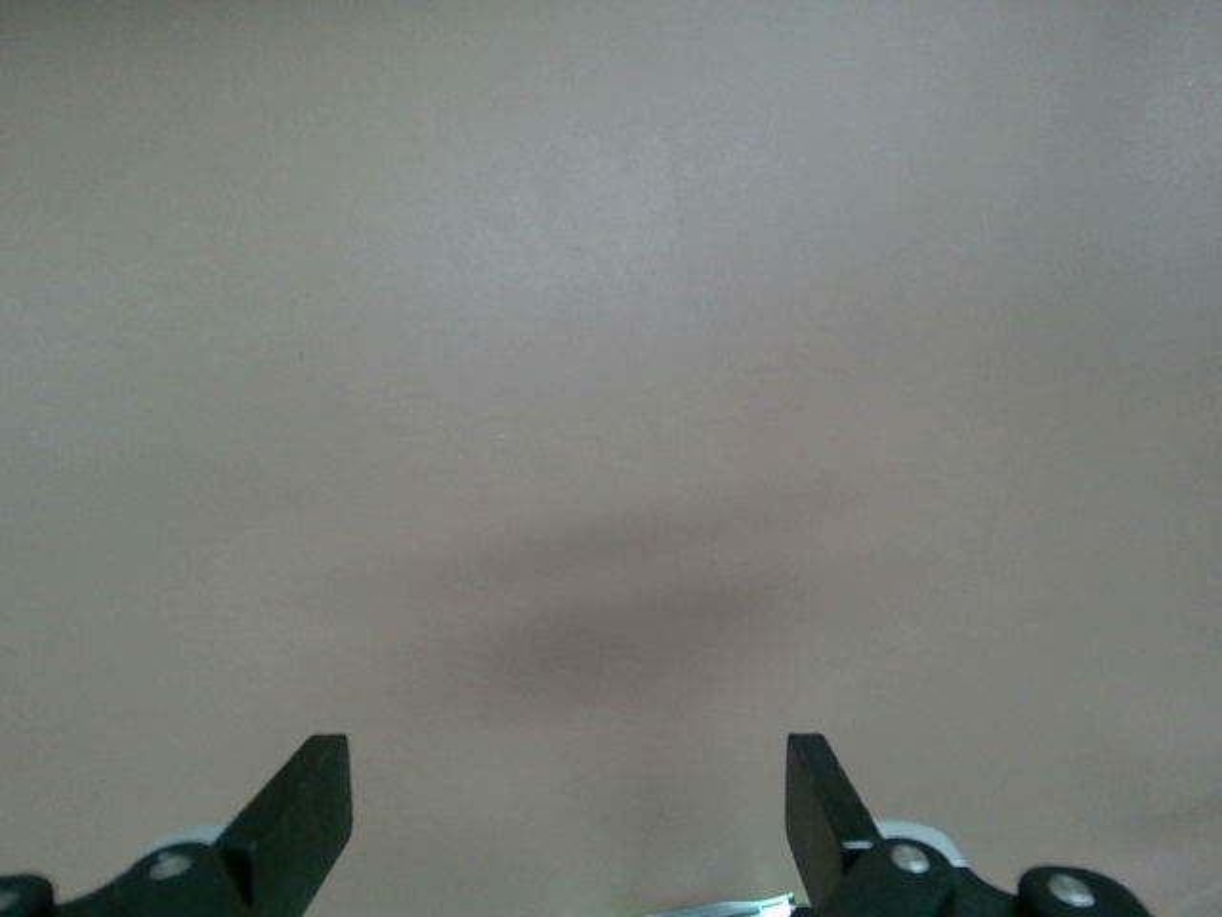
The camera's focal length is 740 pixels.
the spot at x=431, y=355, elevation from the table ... 0.0 cm
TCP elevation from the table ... 45.0 cm
